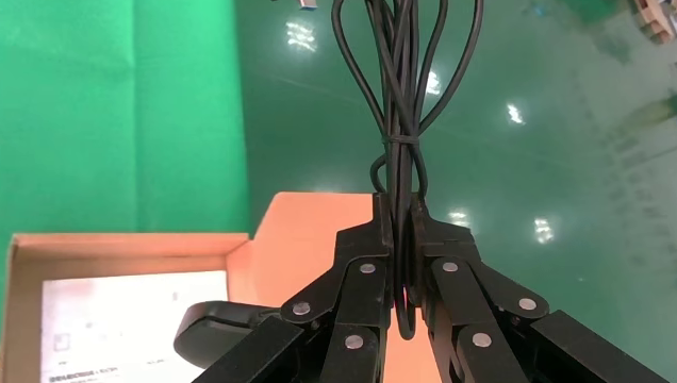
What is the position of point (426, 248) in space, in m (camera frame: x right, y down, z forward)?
(0.024, 0.015, 0.123)

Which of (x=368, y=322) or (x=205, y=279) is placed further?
(x=205, y=279)

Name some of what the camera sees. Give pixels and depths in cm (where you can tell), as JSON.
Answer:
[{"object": "mouse", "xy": [214, 330]}, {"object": "box", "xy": [119, 252], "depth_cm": 39.0}]

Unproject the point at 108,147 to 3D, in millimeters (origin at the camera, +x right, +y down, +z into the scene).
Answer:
(-210, -40, 440)

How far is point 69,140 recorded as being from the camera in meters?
0.42

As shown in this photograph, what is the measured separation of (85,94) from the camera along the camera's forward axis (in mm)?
445

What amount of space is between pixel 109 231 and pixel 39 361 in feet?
0.37

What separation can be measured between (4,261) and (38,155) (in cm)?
9.1

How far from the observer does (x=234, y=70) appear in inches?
21.87

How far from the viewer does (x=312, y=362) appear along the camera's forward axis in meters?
0.10

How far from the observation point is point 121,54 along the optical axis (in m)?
0.48

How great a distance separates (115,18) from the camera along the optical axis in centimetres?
49.0

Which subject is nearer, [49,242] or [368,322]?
[368,322]

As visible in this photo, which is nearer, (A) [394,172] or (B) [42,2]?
(A) [394,172]

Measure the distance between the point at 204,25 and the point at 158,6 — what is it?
52 mm

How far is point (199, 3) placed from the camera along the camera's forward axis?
22.03 inches

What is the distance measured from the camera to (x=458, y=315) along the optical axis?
9.4 cm
